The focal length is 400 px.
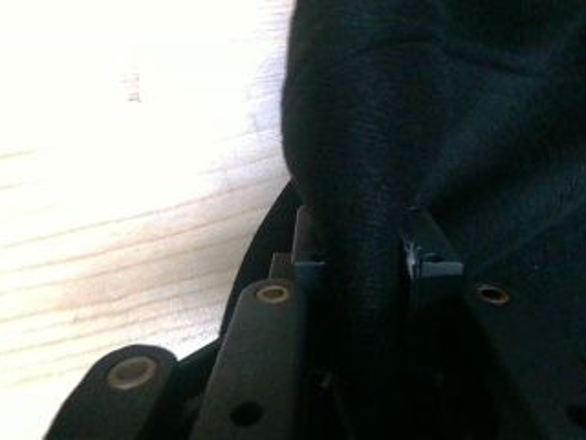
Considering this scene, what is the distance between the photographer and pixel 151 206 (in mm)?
145

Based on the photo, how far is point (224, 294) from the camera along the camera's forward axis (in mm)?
142

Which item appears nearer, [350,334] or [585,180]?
[350,334]

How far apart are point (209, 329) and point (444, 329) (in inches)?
3.49

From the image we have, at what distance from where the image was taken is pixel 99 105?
0.483 ft

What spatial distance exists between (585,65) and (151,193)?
0.17 meters

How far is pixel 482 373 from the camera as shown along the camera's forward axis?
0.06 meters

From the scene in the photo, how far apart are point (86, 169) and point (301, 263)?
0.10 meters

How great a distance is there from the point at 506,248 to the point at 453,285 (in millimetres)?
82

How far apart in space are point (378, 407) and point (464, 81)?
0.12 meters

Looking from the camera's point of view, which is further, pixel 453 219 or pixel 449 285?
pixel 453 219

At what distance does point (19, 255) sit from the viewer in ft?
0.47

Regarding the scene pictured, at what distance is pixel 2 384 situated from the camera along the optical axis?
14.1 centimetres

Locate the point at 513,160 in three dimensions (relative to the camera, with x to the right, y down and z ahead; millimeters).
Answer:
(83, -22, 144)

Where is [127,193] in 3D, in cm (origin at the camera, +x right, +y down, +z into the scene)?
(-5.8, -0.9, 14.5)

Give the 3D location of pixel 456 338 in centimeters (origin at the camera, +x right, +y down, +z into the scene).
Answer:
(3.1, 2.3, 7.4)

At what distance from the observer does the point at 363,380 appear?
0.08 m

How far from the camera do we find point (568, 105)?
0.15m

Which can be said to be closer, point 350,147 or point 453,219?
point 350,147

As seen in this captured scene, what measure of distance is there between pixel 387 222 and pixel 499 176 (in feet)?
0.28

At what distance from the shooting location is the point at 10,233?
0.14 metres
